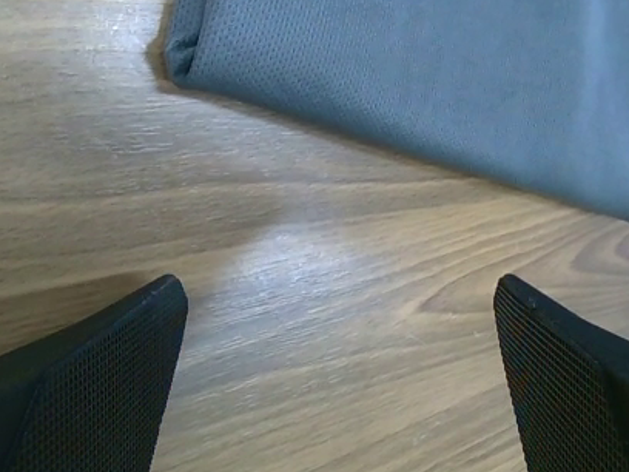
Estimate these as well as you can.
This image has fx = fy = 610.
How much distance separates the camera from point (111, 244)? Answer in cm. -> 15.3 centimeters
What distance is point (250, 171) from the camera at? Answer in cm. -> 16.9 centimeters
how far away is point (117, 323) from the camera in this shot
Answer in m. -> 0.115 meters
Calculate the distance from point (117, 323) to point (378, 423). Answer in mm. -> 124 millimeters
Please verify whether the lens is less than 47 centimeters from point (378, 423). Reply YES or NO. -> YES
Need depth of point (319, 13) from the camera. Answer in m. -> 0.155 meters
